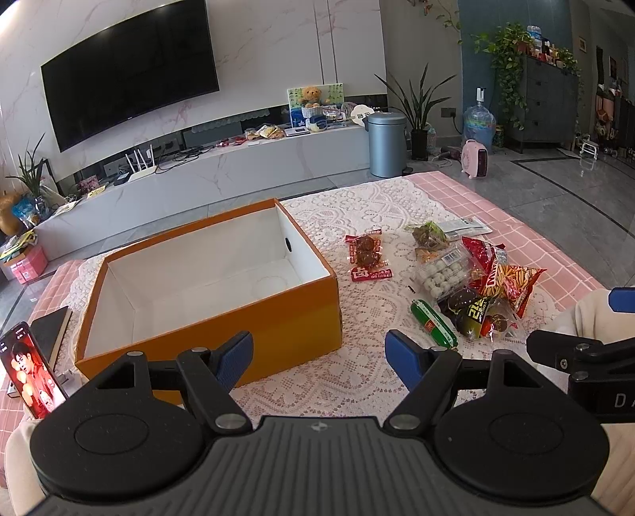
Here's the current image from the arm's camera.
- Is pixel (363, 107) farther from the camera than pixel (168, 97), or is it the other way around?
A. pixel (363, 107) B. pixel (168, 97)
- A. pixel (363, 107)
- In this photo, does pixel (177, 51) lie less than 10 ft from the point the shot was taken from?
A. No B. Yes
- B. Yes
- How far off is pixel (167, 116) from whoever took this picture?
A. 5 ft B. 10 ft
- A. 5 ft
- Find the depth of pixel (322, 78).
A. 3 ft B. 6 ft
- B. 6 ft
